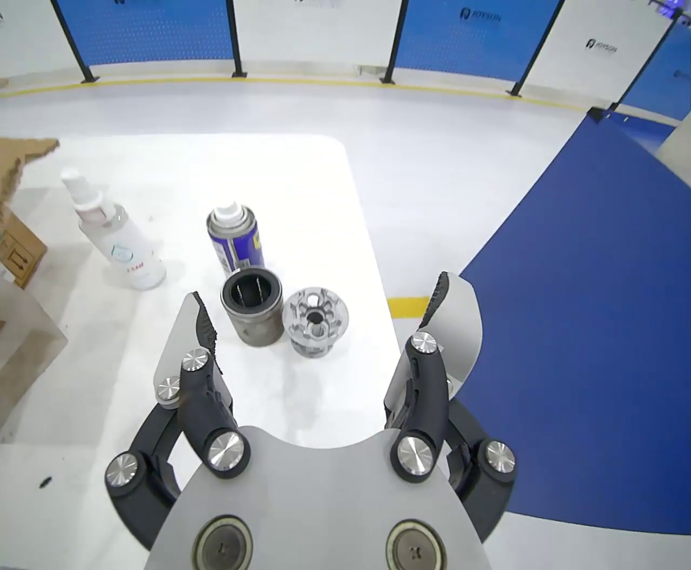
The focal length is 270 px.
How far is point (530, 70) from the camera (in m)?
2.32
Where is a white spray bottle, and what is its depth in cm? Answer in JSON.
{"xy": [115, 237], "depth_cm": 23.5}
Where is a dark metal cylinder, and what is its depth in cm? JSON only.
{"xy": [252, 312], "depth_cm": 20.9}
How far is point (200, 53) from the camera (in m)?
2.20
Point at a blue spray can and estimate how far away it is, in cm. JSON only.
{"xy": [235, 235], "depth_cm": 22.5}
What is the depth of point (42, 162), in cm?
41.7
